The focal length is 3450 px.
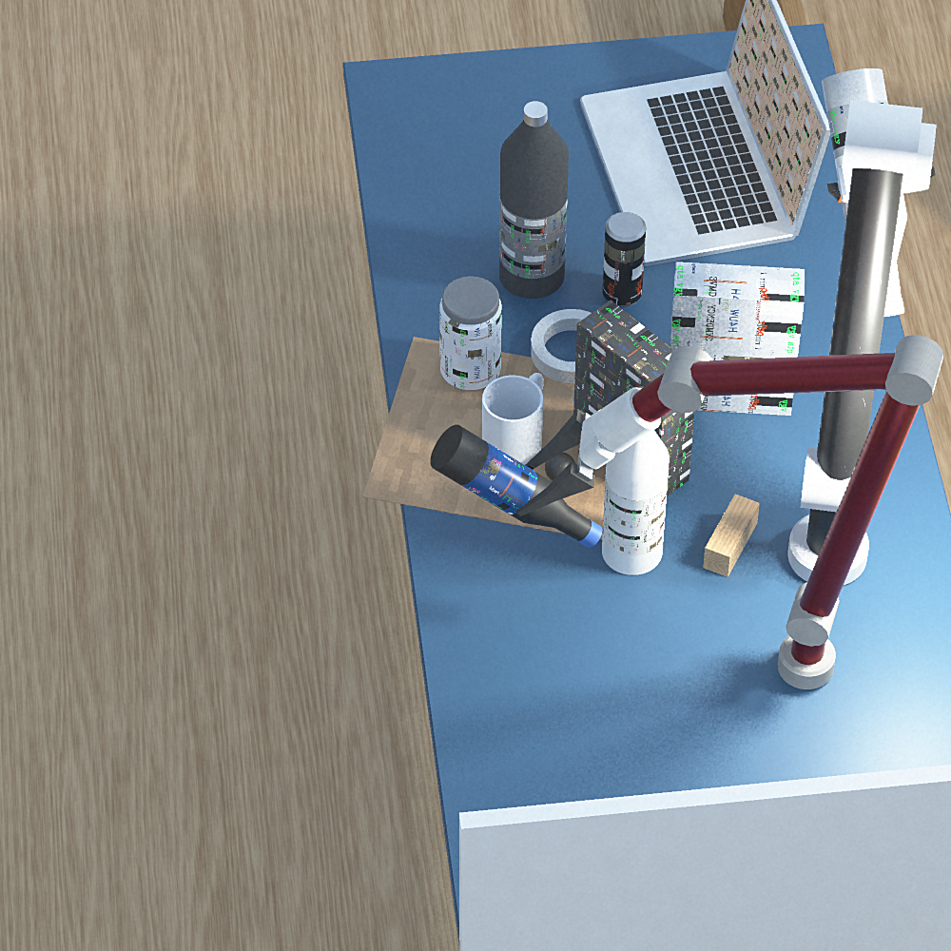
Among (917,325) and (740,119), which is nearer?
(740,119)

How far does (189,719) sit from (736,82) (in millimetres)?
1267

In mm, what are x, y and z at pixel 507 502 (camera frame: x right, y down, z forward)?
(38, 32, 4082)

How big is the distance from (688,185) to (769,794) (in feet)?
4.277

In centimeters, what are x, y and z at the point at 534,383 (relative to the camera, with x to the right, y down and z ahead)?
(7.5, -11.7, 437.7)

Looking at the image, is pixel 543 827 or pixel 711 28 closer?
pixel 543 827

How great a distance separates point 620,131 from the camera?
187.70 inches

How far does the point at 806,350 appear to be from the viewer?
4534 mm

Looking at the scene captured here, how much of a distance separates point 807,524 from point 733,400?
22.7 cm

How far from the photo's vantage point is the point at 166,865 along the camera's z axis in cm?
501.6

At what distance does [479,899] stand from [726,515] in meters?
0.787

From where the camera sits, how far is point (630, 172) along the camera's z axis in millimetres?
4719

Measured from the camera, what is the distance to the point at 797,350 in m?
4.362

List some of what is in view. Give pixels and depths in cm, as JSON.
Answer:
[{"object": "block", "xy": [730, 535], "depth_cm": 428.7}, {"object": "box", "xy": [739, 321], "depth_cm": 432.8}]

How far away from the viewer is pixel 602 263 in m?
4.629

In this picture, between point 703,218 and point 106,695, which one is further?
point 106,695

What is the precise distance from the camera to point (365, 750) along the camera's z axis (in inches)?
202.47

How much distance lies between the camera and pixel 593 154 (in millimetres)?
4757
